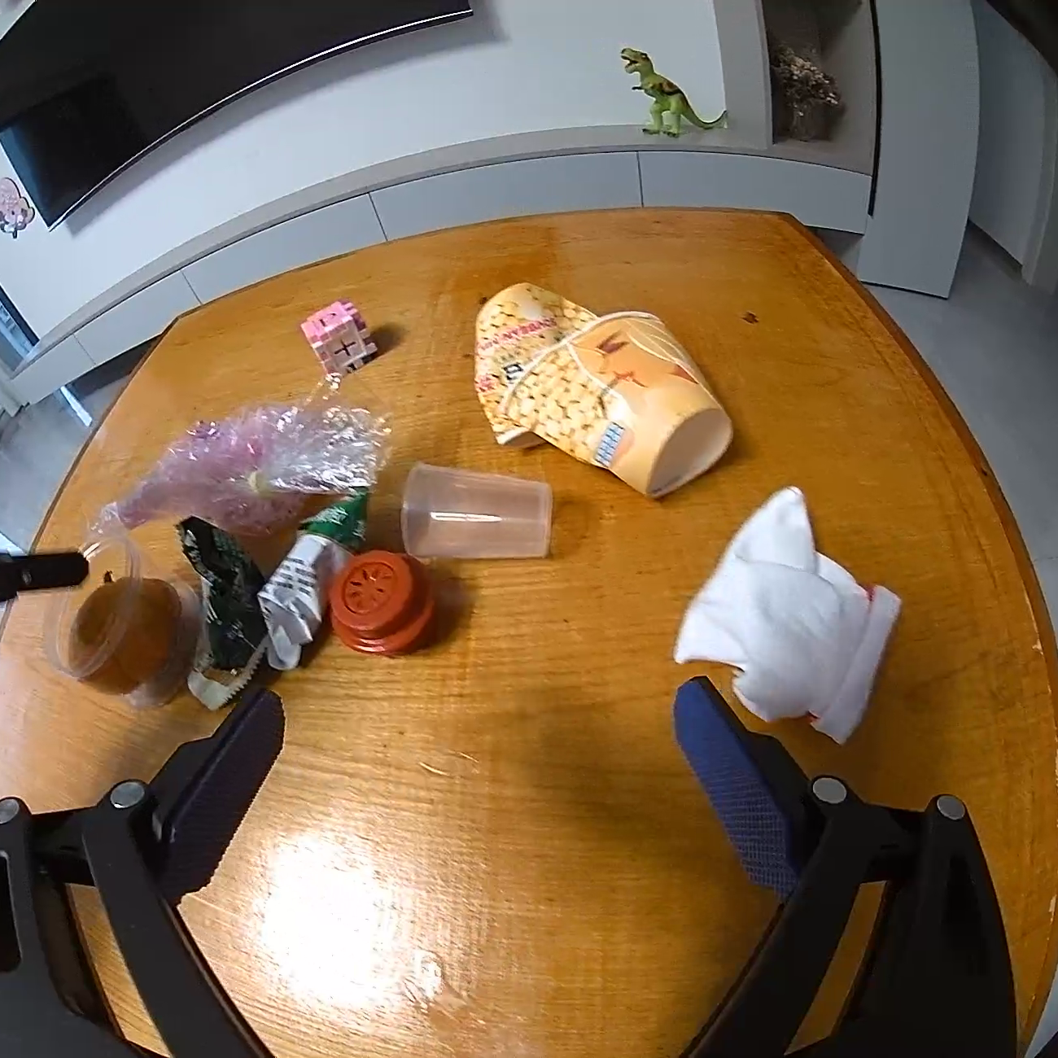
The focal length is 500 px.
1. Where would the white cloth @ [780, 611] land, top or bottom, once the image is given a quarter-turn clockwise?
bottom
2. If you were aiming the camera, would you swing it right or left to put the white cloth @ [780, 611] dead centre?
right
